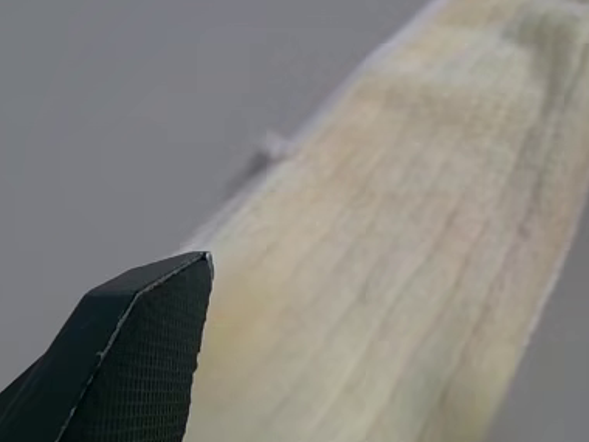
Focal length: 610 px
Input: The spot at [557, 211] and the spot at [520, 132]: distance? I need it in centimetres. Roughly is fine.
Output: 4 cm
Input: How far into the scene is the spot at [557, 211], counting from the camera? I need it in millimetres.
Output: 187 mm
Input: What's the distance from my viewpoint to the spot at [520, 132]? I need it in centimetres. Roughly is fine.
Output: 21 cm
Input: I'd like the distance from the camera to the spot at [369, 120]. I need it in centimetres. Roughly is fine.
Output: 24 cm
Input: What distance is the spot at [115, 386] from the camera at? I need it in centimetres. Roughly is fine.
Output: 7 cm
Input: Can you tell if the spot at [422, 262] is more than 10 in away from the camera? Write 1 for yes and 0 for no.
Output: 0
